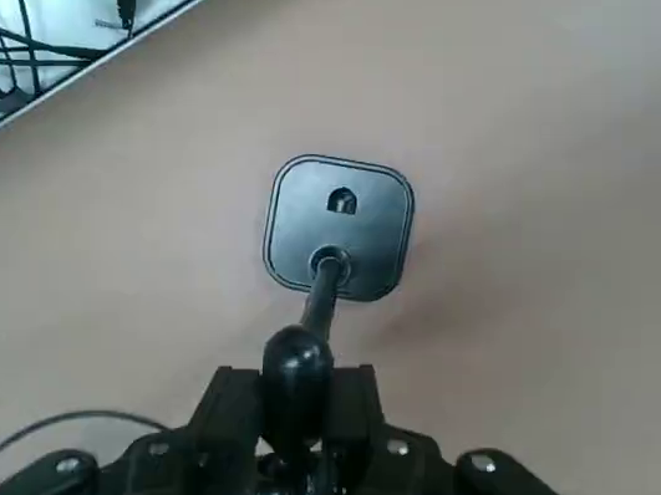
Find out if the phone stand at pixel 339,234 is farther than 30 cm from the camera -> Yes.
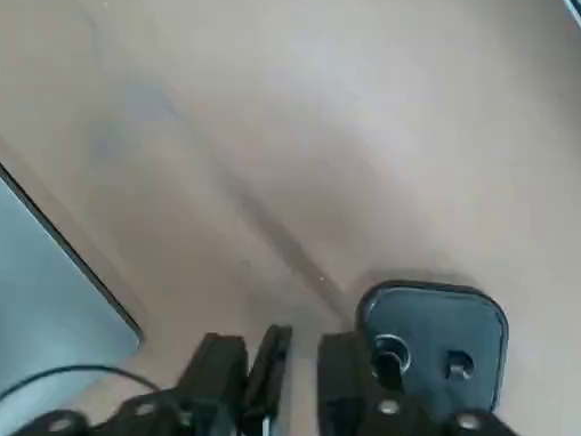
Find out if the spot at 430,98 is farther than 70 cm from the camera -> No.
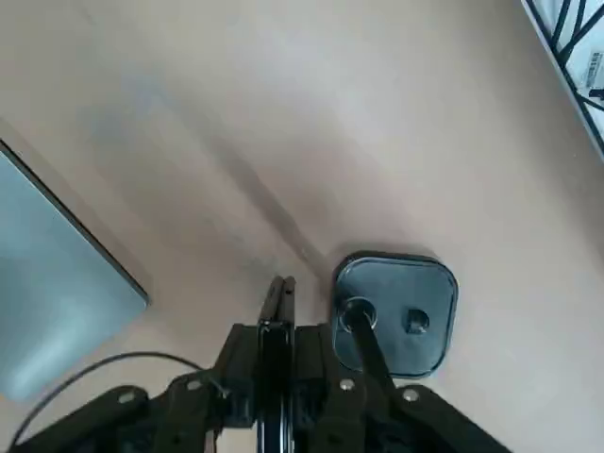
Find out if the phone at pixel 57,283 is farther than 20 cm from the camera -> Yes.
